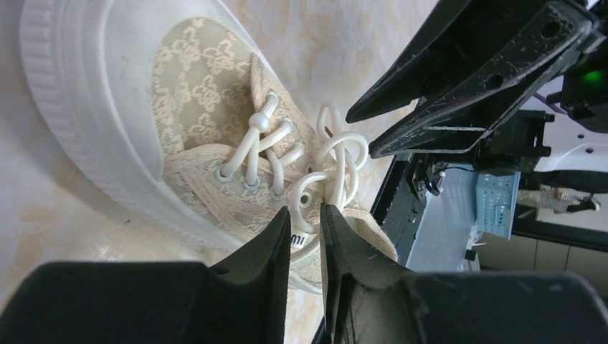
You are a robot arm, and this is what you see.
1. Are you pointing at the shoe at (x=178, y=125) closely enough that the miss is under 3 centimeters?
no
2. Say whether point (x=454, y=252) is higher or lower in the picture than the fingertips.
lower
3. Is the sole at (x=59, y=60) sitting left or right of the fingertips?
left
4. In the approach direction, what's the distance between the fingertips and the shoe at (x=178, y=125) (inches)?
0.5 inches
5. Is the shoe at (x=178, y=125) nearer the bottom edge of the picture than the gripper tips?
no
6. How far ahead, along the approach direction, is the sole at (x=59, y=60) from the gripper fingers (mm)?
12 millimeters
